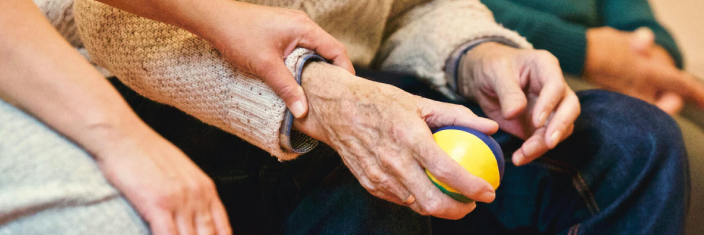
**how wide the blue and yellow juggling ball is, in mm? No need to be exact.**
Around 63 millimetres

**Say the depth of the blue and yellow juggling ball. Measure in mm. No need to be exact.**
Around 359 millimetres

